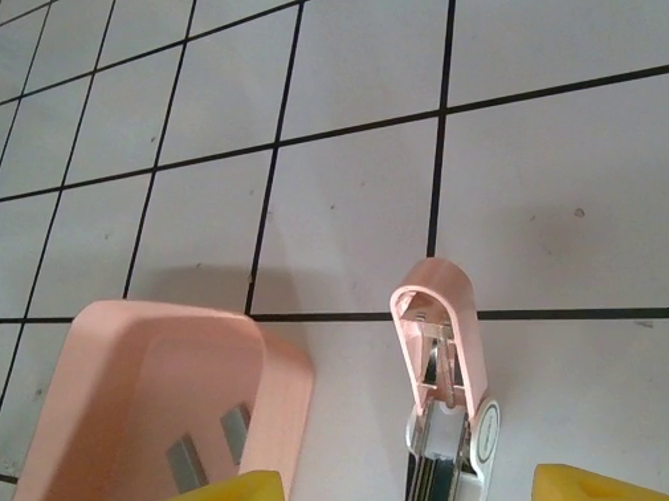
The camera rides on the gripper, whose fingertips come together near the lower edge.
Q1. The pink tray near <149, 375>, left of the hand or right of it?
A1. left

Q2. How far forward is the pink tray near <149, 375>, measured from the fingertips along where the gripper points? (in millimeters)
A2. 170

